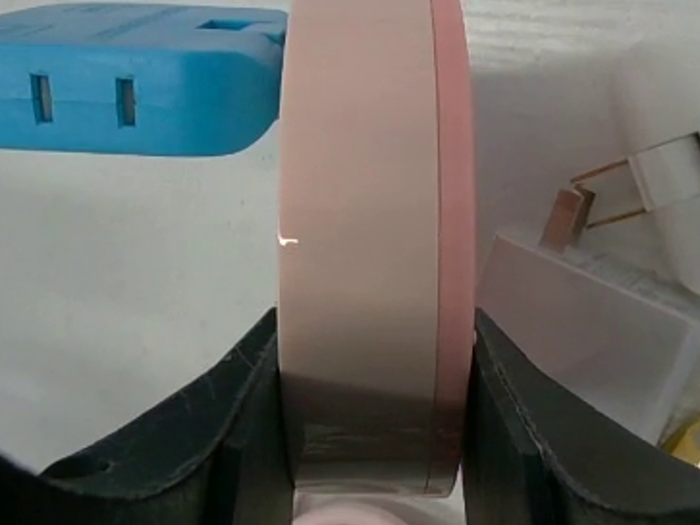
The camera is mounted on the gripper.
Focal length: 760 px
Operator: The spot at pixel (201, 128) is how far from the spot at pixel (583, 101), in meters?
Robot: 0.119
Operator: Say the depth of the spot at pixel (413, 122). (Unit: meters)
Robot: 0.105
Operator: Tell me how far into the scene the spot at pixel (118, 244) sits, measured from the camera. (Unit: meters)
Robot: 0.297
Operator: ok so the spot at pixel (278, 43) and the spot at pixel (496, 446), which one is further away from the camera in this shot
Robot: spot at pixel (278, 43)
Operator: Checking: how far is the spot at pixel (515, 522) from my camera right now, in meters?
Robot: 0.081
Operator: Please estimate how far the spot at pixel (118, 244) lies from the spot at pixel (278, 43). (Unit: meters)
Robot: 0.191
